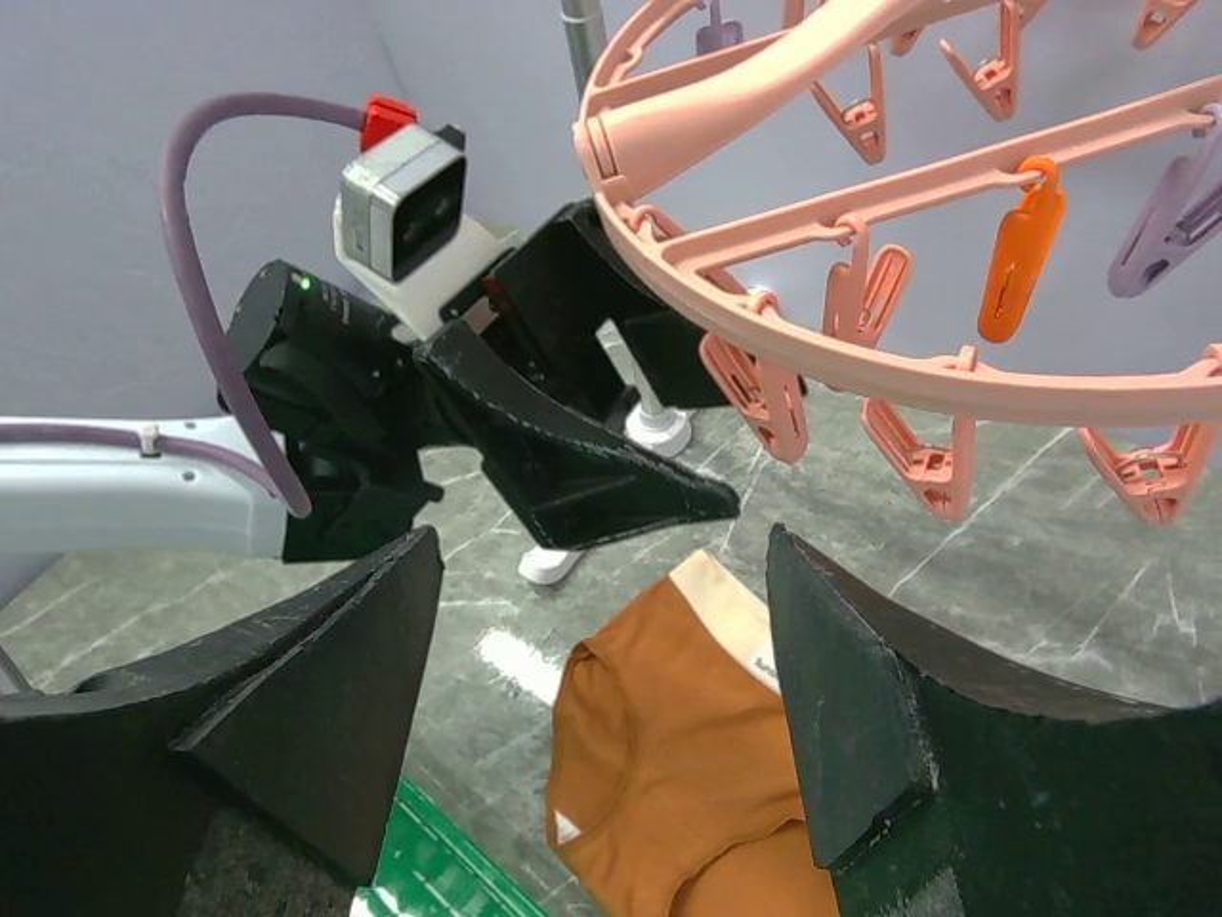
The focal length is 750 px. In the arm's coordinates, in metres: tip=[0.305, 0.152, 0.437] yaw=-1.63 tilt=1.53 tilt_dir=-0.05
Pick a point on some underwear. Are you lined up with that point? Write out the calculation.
Underwear: at (673, 788)
Going straight down, the gripper lands at: (753, 880)
Gap right in the image: about -0.050 m
Gap up in the image: about 0.058 m
Image right, in the arm's axes = (cos(yaw), sin(yaw)) = (cos(-1.63), sin(-1.63)) = (-0.059, -0.998)
Image up, in the arm's axes = (-sin(yaw), cos(yaw)) = (0.998, -0.059)
Move = gap right * image right + gap up * image up = -0.050 * (-0.059, -0.998) + 0.058 * (0.998, -0.059) = (0.061, 0.046) m
Target = tip + move = (0.305, 0.152) + (0.061, 0.046) = (0.366, 0.198) m
Distance to move = sqrt(0.061^2 + 0.046^2) = 0.076 m
Lined up (within 0.02 m)? 0.076 >= 0.02, so no
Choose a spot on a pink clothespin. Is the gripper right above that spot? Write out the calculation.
Pink clothespin: at (778, 396)
Going straight down, the gripper lands at: (753, 880)
Gap right in the image: about 0.043 m
Gap up in the image: about 0.098 m
Image right, in the arm's axes = (cos(yaw), sin(yaw)) = (cos(-1.63), sin(-1.63)) = (-0.059, -0.998)
Image up, in the arm's axes = (-sin(yaw), cos(yaw)) = (0.998, -0.059)
Move = gap right * image right + gap up * image up = 0.043 * (-0.059, -0.998) + 0.098 * (0.998, -0.059) = (0.095, -0.049) m
Target = tip + move = (0.305, 0.152) + (0.095, -0.049) = (0.400, 0.103) m
Distance to move = sqrt(0.095^2 + (-0.049)^2) = 0.107 m
Lined up (within 0.02 m)? 0.107 >= 0.02, so no
